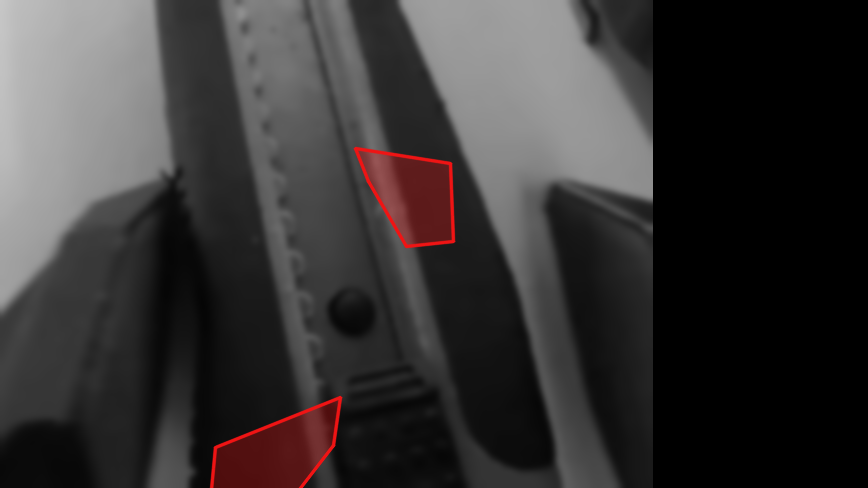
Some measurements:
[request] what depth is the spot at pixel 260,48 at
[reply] It's 10.4 centimeters away.
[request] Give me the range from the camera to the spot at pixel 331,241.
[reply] Its depth is about 9.4 centimeters.
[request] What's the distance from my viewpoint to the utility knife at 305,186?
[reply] The utility knife at 305,186 sits about 9.6 centimeters away.
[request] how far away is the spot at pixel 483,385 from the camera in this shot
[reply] It's 8.4 centimeters away.
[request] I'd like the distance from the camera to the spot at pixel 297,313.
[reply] Somewhere near 8.5 centimeters.
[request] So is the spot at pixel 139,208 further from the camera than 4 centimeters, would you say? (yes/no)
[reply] Yes
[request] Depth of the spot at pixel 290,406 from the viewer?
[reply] Roughly 8.1 centimeters.
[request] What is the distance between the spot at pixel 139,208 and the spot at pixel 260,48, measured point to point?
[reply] approx 3.1 centimeters
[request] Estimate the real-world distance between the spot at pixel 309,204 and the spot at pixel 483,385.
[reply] Best guess: 3.0 centimeters.
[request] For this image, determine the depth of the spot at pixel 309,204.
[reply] Estimated at 9.5 centimeters.
